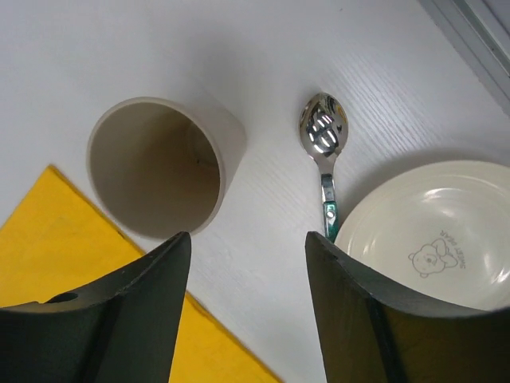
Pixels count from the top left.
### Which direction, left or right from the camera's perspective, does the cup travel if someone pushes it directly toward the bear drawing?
right

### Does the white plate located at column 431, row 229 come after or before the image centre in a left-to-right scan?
after

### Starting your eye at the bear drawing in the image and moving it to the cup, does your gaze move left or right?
left

